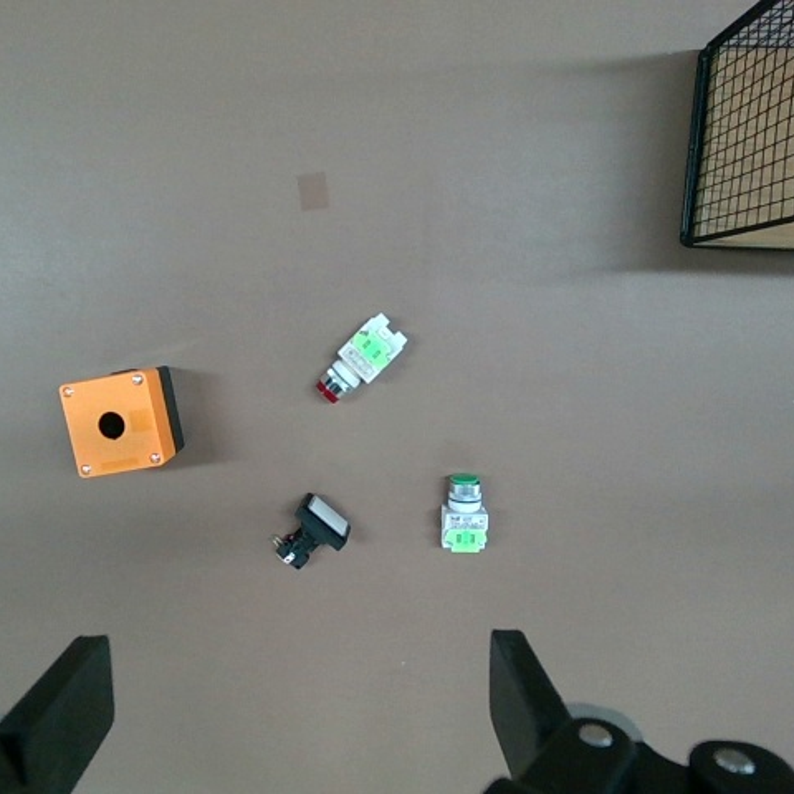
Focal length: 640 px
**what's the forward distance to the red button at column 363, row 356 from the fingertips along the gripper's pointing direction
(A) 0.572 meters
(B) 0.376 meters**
B

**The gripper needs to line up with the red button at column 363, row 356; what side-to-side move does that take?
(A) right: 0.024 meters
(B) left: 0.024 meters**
A

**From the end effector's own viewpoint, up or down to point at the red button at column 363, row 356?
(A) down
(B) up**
B

